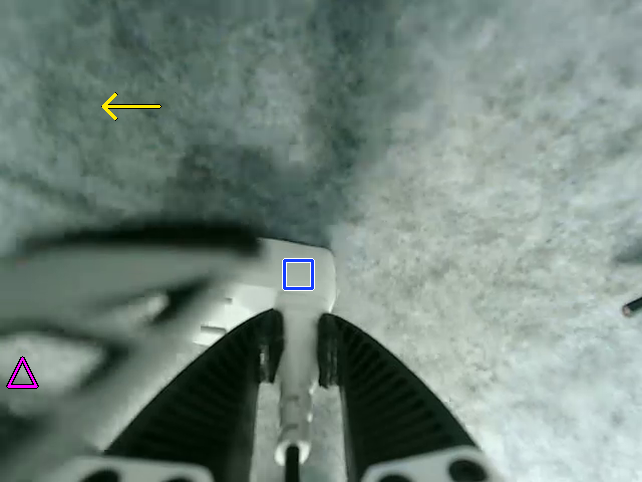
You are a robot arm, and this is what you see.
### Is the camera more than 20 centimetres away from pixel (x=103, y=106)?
no

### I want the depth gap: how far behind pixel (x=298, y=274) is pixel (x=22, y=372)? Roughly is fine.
4 centimetres

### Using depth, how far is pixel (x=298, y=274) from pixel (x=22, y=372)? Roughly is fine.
11 centimetres

